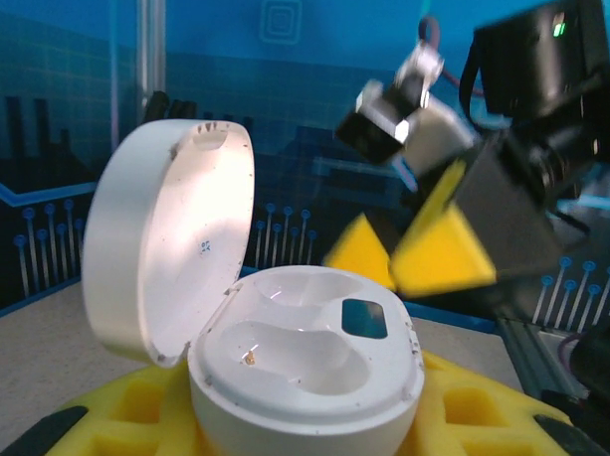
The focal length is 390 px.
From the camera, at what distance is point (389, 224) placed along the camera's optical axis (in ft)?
0.916

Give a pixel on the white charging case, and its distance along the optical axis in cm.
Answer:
(303, 374), 5.6 cm

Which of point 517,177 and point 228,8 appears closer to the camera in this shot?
point 517,177

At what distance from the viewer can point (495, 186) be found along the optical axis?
16.4cm

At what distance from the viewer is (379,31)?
653 millimetres

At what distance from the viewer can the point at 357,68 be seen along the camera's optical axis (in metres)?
0.675

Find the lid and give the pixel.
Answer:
(173,249)

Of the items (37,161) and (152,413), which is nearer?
(152,413)

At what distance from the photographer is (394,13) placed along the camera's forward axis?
64.2 centimetres

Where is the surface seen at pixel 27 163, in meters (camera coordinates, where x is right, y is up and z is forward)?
(-0.415, 0.097, 0.570)

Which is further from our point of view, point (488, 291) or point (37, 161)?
point (488, 291)

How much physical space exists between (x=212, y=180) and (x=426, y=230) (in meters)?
0.106

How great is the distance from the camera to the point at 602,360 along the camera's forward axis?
36.6 cm

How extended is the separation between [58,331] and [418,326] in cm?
53.7

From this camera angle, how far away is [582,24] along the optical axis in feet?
0.740

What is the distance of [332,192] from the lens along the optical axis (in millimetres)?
738

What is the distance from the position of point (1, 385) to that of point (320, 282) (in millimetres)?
494

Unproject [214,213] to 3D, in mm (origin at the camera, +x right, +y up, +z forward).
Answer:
(-20, 3, 87)

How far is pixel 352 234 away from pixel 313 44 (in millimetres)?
530
